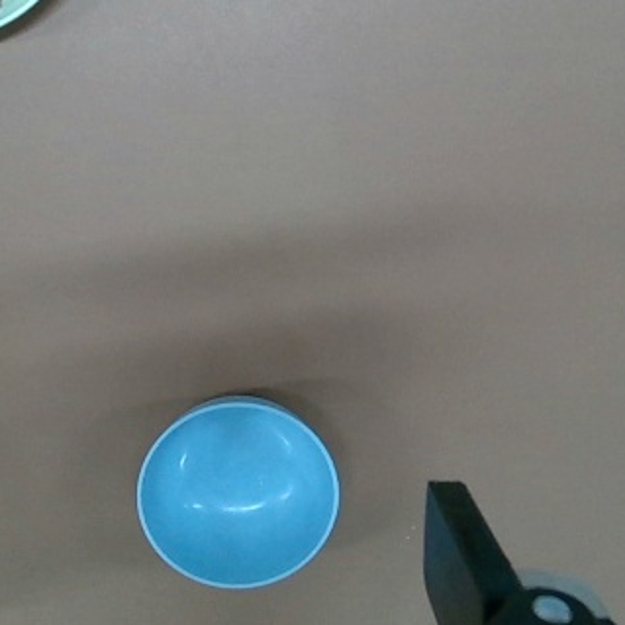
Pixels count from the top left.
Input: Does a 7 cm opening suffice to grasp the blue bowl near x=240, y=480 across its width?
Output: No.
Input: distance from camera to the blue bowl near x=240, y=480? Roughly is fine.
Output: 54 cm.
